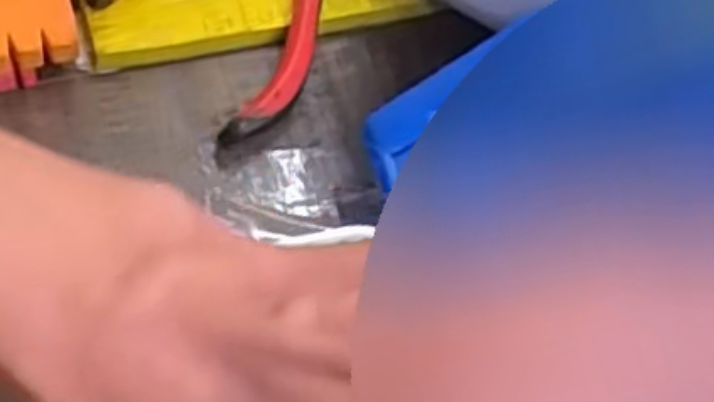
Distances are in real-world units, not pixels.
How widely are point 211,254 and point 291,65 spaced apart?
0.169 meters

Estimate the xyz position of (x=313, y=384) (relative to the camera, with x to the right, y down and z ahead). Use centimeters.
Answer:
(-0.8, 3.2, 18.5)

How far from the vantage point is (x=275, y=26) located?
15.23 inches

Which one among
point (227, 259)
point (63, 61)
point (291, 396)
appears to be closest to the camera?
point (291, 396)

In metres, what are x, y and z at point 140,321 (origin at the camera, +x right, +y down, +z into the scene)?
(-0.041, 0.023, 0.201)

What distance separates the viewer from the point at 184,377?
197mm

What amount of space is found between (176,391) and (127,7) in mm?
210

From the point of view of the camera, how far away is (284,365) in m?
0.189

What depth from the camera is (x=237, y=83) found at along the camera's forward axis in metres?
0.383

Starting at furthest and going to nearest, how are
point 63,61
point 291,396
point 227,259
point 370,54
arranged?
point 370,54
point 63,61
point 227,259
point 291,396

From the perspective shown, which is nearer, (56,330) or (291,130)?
(56,330)

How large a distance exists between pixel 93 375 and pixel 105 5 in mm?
200

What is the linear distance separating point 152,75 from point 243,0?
0.043 meters

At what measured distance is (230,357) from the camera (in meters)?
0.195

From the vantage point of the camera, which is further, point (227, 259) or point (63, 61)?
point (63, 61)

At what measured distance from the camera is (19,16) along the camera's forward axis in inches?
13.82

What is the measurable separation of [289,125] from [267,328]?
0.614 feet

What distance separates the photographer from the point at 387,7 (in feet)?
1.296

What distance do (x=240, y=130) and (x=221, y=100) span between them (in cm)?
2.3

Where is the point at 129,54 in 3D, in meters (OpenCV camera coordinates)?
(-0.081, -0.052, 0.371)

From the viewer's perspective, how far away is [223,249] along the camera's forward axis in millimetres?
211

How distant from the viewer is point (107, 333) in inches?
7.86
